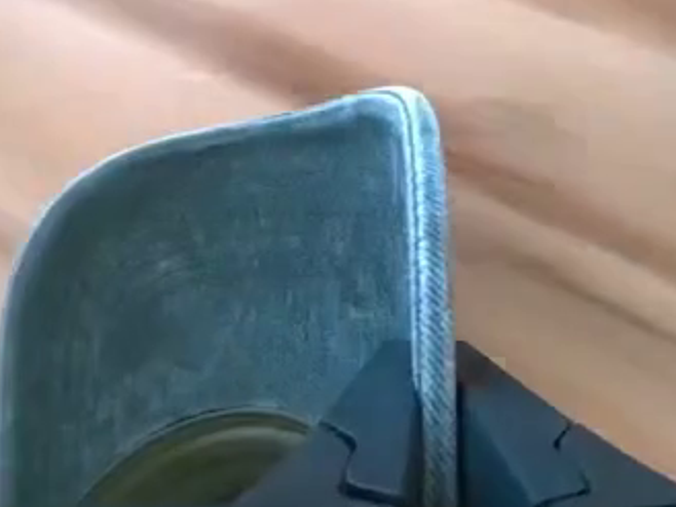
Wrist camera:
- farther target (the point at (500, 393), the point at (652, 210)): the point at (652, 210)
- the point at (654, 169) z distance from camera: 14 cm
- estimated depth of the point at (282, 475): 6 cm
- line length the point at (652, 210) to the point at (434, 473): 9 cm
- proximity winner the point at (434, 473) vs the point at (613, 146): the point at (434, 473)
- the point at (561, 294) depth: 16 cm
